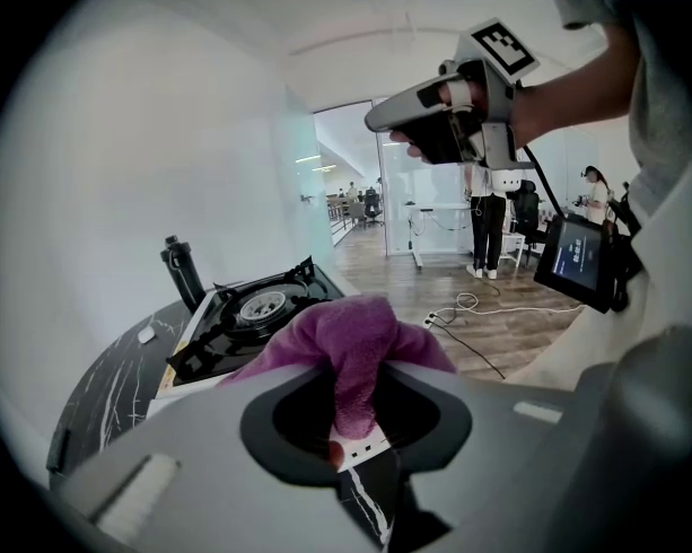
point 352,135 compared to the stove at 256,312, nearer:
stove at 256,312
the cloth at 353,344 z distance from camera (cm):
9
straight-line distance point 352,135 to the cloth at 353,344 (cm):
347
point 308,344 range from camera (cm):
10
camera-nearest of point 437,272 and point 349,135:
point 437,272
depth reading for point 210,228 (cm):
85
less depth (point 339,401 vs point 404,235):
point 339,401
